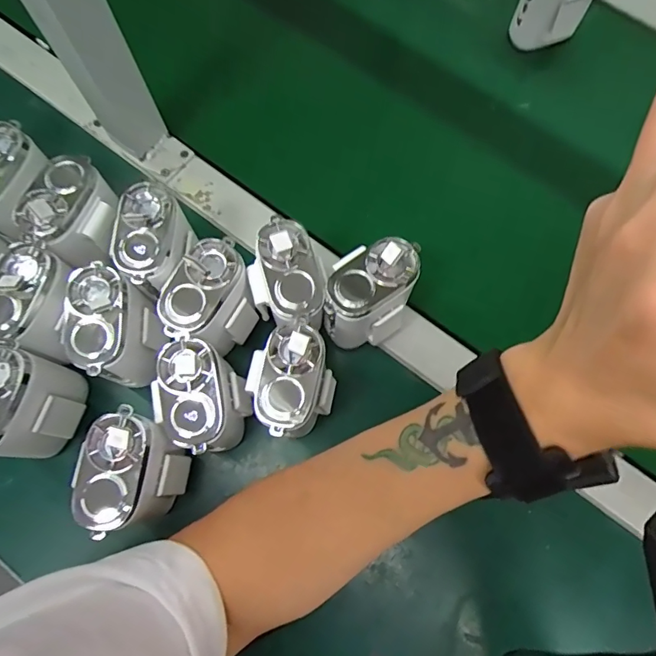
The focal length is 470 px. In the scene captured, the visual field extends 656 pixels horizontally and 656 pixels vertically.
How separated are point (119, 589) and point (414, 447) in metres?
0.161

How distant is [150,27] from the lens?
14.43 inches

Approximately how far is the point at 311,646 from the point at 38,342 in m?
0.279

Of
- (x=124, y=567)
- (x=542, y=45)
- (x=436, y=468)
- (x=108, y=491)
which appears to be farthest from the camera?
(x=542, y=45)

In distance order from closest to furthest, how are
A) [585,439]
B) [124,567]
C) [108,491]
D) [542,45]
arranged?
1. [585,439]
2. [124,567]
3. [108,491]
4. [542,45]

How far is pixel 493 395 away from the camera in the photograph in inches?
7.73

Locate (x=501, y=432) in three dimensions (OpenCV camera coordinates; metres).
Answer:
(0.072, 0.043, 0.190)

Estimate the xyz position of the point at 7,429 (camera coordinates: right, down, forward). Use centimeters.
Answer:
(-19.7, 6.3, 29.1)

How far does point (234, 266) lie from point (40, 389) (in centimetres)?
15.0

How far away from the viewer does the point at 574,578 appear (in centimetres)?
33.1

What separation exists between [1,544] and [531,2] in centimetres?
66.4

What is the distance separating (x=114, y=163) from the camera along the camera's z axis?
38.2cm

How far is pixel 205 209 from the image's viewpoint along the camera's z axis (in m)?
0.419

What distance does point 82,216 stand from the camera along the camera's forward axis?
0.334m

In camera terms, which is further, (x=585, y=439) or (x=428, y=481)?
(x=428, y=481)

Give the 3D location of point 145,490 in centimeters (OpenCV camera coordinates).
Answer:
(-11.0, 9.9, 28.4)

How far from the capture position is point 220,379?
0.299m

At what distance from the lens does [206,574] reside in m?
0.242

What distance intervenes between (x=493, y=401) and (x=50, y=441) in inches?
12.00

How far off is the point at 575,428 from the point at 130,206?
0.303 metres

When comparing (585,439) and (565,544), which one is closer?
(585,439)

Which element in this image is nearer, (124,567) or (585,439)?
(585,439)

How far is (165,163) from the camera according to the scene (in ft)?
1.407
